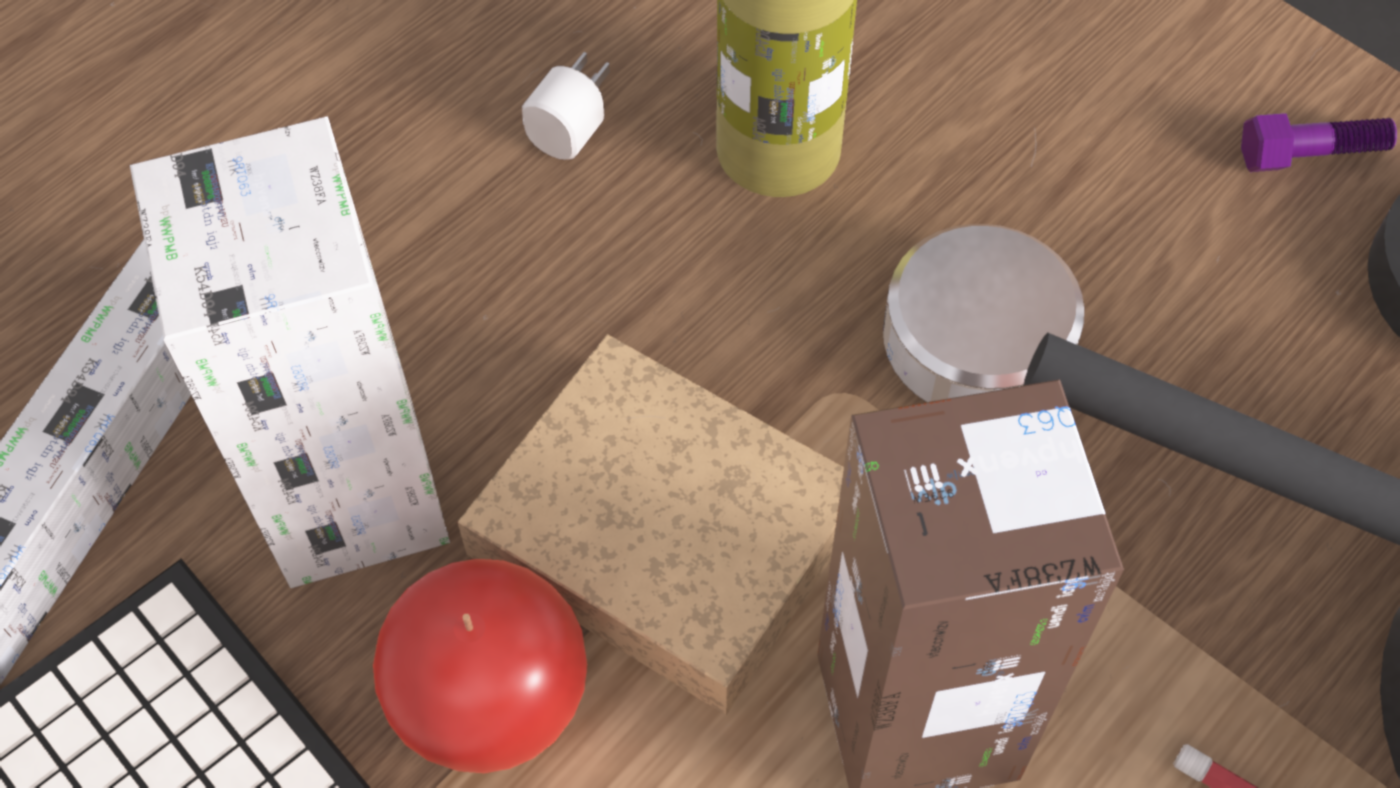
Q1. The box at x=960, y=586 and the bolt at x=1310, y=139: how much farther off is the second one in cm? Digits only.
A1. 31

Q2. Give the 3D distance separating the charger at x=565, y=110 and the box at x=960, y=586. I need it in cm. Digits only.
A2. 38

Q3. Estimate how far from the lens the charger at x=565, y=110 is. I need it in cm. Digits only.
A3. 82

